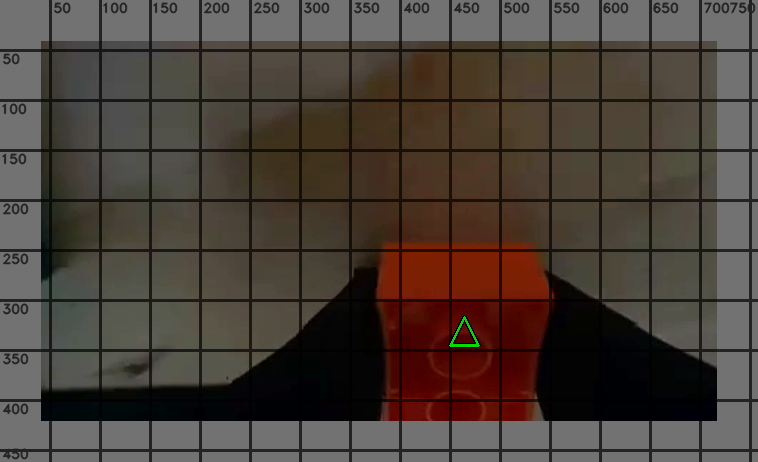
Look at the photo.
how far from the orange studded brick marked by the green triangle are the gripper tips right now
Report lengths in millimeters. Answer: 27
